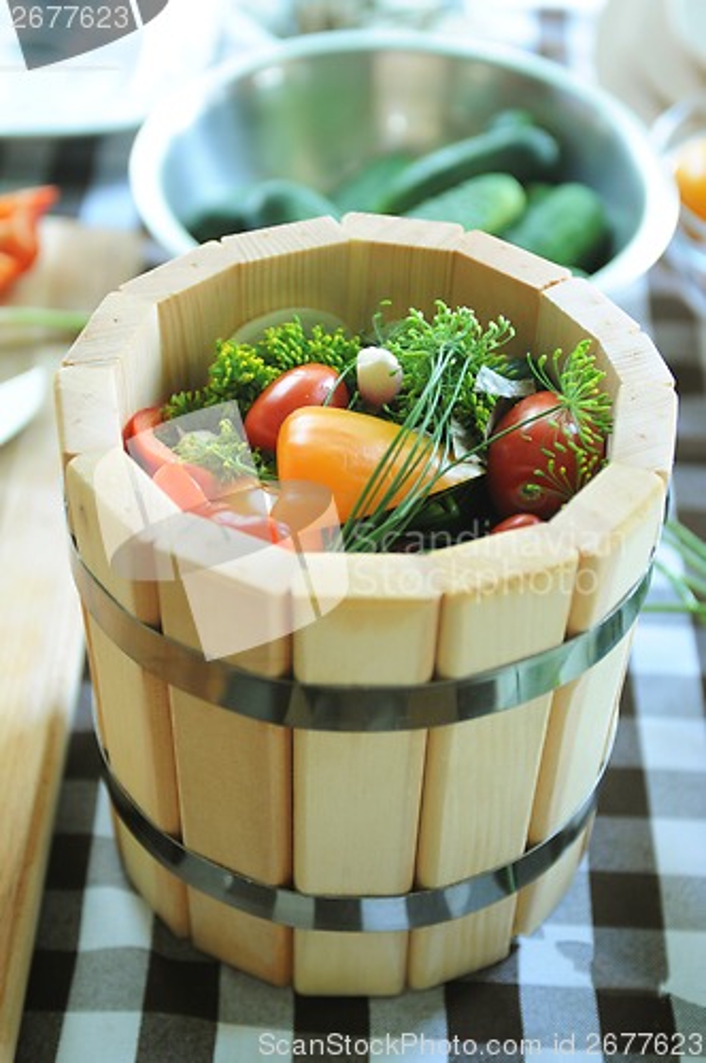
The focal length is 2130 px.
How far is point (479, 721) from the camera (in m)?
0.752
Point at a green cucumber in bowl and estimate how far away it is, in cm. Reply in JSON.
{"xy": [473, 162], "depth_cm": 113.3}
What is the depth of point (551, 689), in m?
0.754
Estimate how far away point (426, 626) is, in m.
0.711
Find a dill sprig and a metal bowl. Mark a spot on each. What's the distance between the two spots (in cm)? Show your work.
Dill sprig: pixel (426, 415), depth ≈ 78.6 cm
Metal bowl: pixel (381, 115), depth ≈ 123.2 cm
Difference in the image plane ≈ 19.8 cm
Depth difference = 123.2 - 78.6 = 44.6 cm
Straight-line distance = √(difference in the image plane² + depth difference²) = √(19.8² + 44.6²) = 48.8 cm
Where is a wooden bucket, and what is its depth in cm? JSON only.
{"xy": [394, 681], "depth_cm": 73.0}
